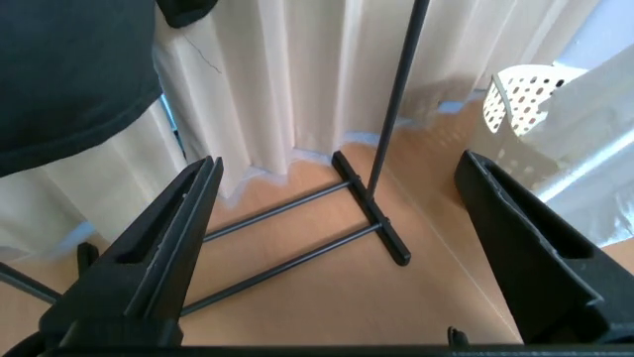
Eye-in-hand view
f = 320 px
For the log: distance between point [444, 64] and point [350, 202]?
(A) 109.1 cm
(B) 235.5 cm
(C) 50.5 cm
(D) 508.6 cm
C
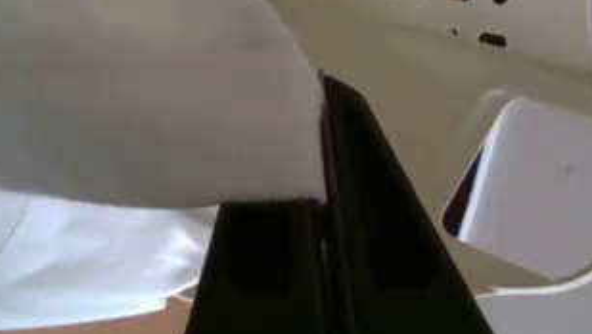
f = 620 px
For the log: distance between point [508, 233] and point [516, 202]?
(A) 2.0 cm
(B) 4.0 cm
B
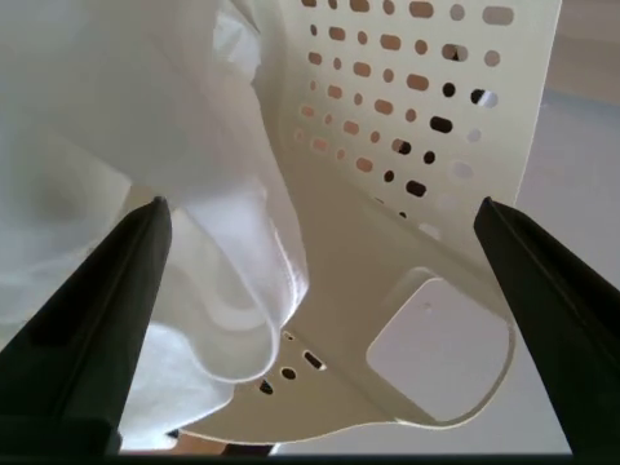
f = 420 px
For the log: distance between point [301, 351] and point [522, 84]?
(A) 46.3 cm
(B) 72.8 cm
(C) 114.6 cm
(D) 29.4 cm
D
